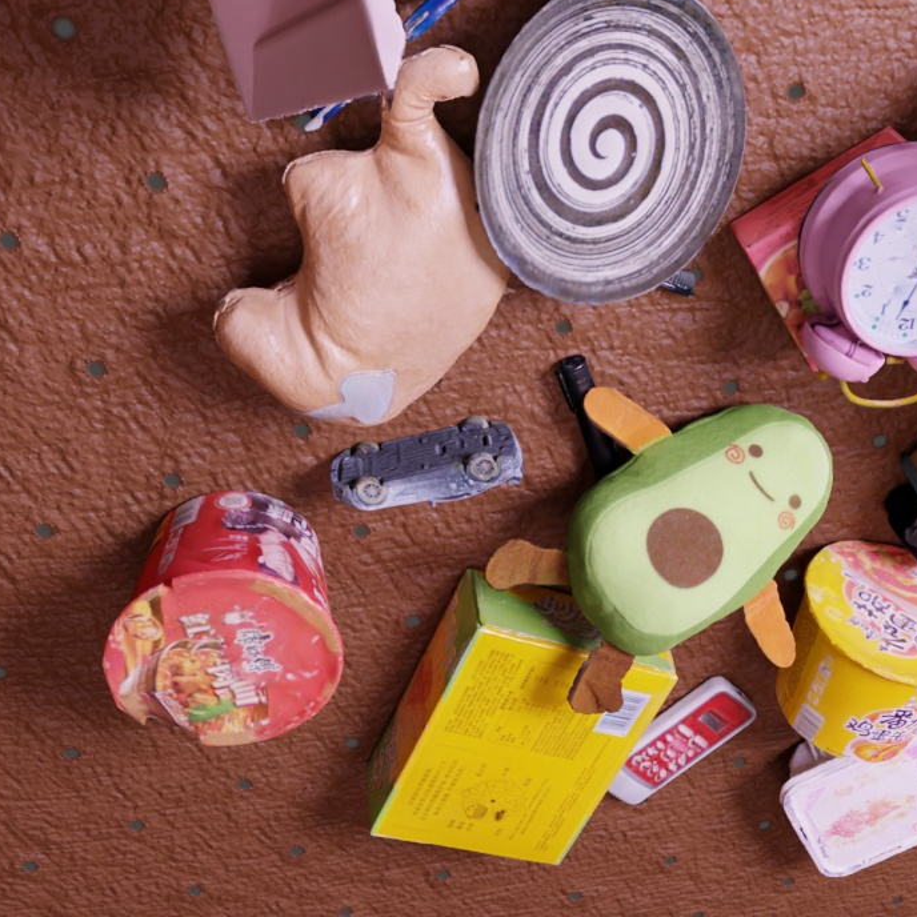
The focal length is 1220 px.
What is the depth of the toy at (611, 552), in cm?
79.2
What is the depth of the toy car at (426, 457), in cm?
77.1
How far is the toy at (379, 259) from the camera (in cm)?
67.4
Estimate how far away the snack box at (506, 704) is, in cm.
89.3
